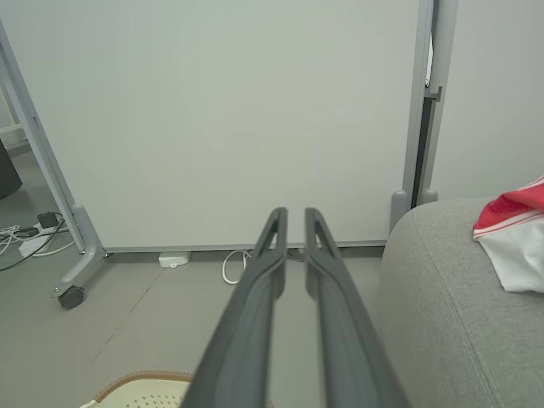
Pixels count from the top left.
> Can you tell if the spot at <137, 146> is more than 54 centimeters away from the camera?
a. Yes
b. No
a.
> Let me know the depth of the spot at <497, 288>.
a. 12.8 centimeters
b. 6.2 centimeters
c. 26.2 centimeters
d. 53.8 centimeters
c.
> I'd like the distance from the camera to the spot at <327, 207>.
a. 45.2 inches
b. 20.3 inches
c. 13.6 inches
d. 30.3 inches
d.
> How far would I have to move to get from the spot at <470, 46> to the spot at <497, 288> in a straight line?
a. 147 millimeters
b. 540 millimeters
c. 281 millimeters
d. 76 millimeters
b.
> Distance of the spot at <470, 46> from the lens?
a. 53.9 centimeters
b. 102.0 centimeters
a.
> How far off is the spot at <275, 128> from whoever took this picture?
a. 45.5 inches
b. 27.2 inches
b.
